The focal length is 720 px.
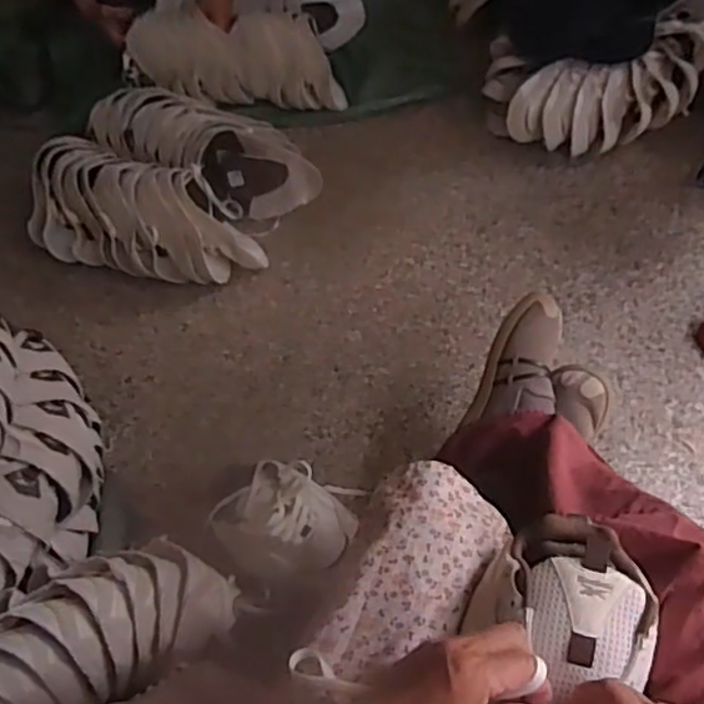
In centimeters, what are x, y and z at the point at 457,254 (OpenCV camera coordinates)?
(18.6, -16.7, 129.4)

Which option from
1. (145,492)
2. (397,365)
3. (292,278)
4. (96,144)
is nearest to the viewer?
(145,492)

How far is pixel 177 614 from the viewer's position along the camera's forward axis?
2.635ft

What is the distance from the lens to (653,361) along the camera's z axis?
1.11 m

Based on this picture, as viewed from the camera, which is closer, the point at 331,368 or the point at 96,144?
the point at 331,368

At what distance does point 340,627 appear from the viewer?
48.4cm

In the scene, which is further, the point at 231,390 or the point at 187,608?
the point at 231,390

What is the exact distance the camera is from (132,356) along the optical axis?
1.22 meters

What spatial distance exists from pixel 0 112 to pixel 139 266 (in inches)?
23.69

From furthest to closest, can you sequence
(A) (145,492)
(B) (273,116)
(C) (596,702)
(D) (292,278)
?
(B) (273,116)
(D) (292,278)
(A) (145,492)
(C) (596,702)

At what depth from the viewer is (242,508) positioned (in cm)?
91.1

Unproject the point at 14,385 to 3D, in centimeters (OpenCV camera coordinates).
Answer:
(-39.8, 4.2, 86.4)

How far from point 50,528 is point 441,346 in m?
0.63

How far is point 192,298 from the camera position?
4.206ft

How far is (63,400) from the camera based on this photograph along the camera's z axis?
0.93 meters

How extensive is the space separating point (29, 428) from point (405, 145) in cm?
96.3

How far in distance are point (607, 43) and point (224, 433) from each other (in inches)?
39.04

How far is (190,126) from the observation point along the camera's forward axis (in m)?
1.36

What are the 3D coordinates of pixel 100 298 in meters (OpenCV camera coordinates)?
(-0.442, -0.088, 1.306)

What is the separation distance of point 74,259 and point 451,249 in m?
0.68

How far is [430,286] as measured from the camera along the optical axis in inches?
49.26

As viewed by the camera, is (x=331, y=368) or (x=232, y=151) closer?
(x=331, y=368)

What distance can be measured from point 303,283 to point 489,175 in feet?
1.41
